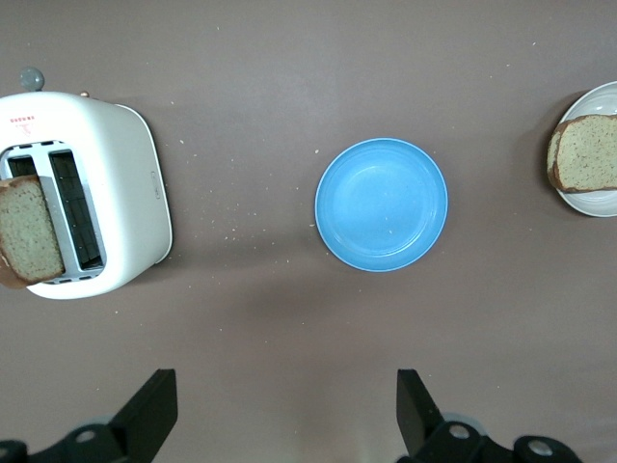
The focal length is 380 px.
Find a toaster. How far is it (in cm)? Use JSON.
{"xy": [89, 149], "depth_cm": 38.3}
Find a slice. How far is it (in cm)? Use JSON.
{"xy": [31, 259], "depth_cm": 36.4}
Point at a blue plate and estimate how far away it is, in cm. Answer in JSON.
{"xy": [382, 193], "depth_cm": 56.5}
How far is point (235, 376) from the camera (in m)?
0.622
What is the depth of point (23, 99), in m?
0.372
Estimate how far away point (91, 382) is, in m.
0.611
